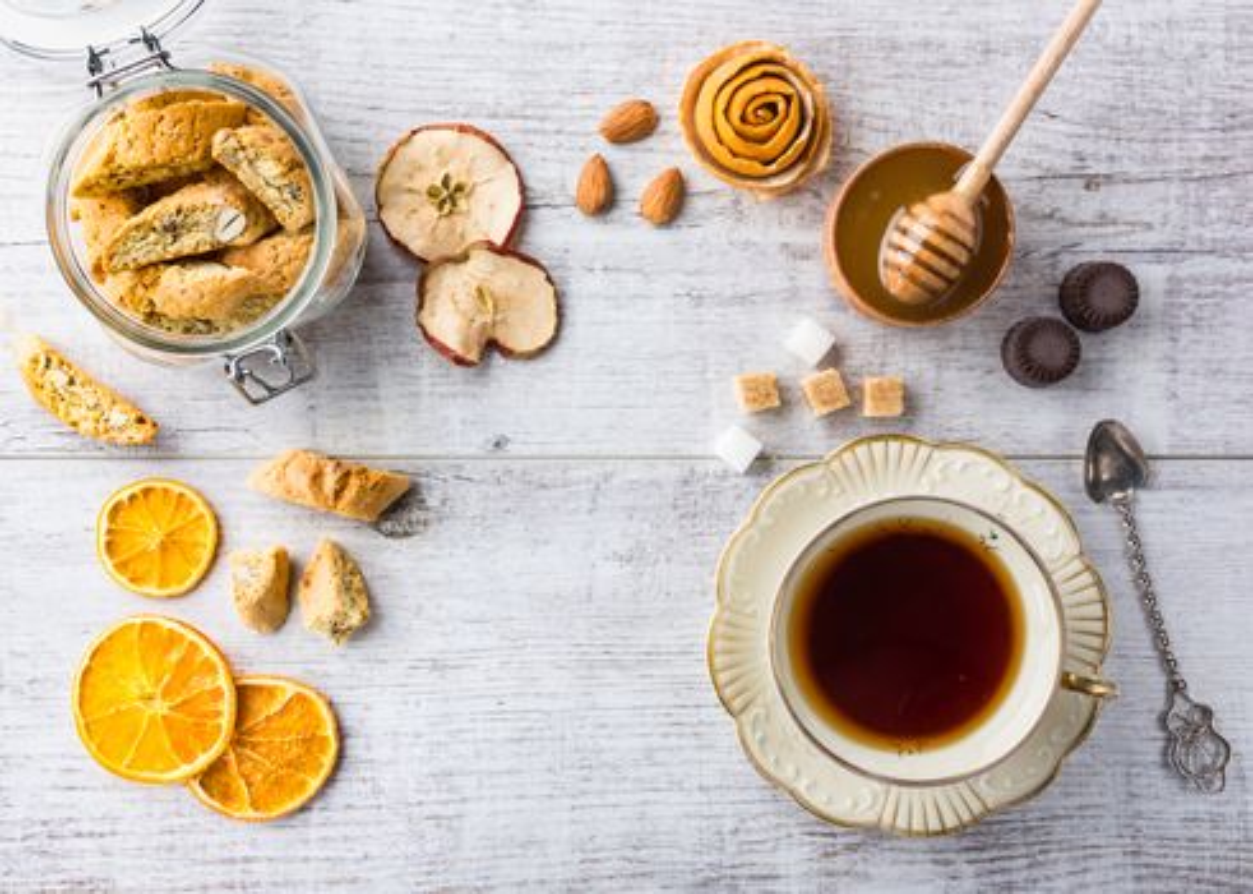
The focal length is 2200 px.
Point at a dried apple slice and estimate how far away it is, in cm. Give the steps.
Position in the image: (447, 192)
Opposite edges: (376, 192), (521, 190)
Span in the image = √((521 − 376)² + (192 − 190)²) = 145 px
True span ≈ 5.5 cm
Distance from the camera = focal length × true span / span in the image = 2200 × 5.5 / 145 = 83.4 cm
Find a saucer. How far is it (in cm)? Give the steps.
Position in the image: (792, 537)
Opposite edges: (889, 828), (904, 440)
Span in the image = √((904 − 889)² + (828 − 440)²) = 388 px
True span ≈ 14.3 cm
Distance from the camera = focal length × true span / span in the image = 2200 × 14.3 / 388 = 81.1 cm
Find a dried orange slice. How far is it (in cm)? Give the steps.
Position in the image: (154, 701)
Opposite edges: (121, 621), (187, 777)
Span in the image = √((187 − 121)² + (777 − 621)²) = 169 px
True span ≈ 6.5 cm
Distance from the camera = focal length × true span / span in the image = 2200 × 6.5 / 169 = 84.6 cm
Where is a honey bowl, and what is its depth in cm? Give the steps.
Position in the image: (881, 208)
Opposite edges: (825, 226), (1011, 243)
Span in the image = √((1011 − 825)² + (243 − 226)²) = 187 px
True span ≈ 7.0 cm
Distance from the camera = focal length × true span / span in the image = 2200 × 7.0 / 187 = 82.4 cm
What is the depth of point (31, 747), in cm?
85.1
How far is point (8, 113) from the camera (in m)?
0.840
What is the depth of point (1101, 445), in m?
0.833
